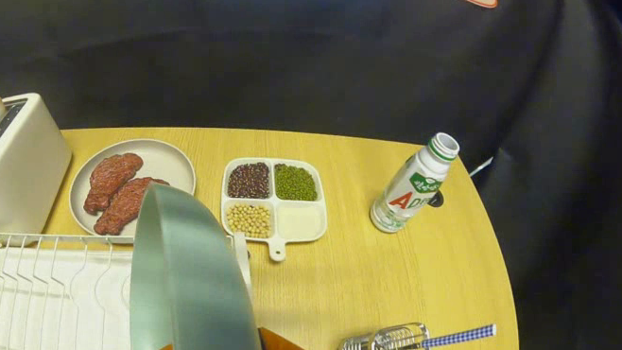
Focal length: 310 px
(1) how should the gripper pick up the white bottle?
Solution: Around the body, keep upright
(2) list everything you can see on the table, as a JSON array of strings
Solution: ["white appliance", "plate with two pieces of meat", "divided dish with beans", "white bottle", "white wire rack", "glass", "blue patterned stick"]
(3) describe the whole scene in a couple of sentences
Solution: A light wood table with a rounded edge stands in front of a black curtain, seen from above. On it are a plate of meat, a divided dish, a white bottle, a wire rack, a white appliance and some glassware. A pale green curved piece sticks into view from the bottom.
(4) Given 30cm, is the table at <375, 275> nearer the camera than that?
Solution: No.
